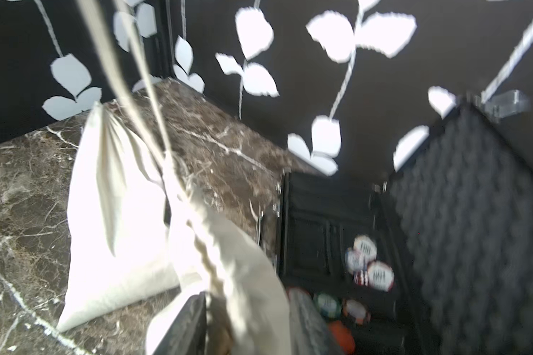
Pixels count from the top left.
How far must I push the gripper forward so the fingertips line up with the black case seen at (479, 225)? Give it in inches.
About 7.0 inches
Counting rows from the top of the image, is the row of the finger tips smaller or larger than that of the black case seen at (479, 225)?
Larger
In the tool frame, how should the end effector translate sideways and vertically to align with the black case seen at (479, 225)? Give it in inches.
11.4 inches to the right / 4.3 inches down
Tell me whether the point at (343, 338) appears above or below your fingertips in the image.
Below
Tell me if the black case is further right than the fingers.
Yes
